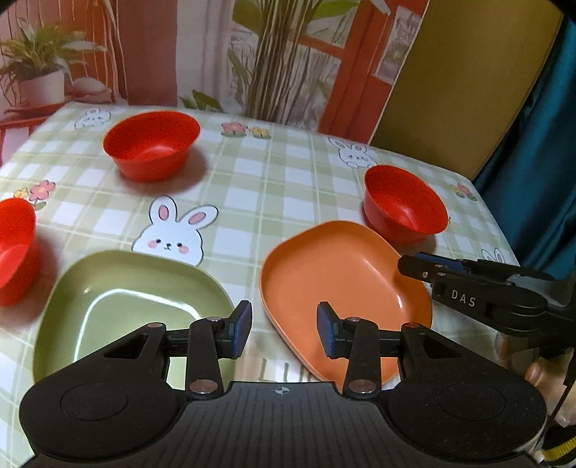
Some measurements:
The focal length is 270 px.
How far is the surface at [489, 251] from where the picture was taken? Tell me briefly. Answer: The surface at [489, 251] is at a depth of 32.0 centimetres.
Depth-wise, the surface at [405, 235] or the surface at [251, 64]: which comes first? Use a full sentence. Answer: Measured from the camera, the closer of the surface at [405, 235] and the surface at [251, 64] is the surface at [405, 235].
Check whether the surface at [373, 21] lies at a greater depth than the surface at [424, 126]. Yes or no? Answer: no
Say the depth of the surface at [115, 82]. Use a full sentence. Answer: The z-distance from the camera to the surface at [115, 82] is 35.6 centimetres.
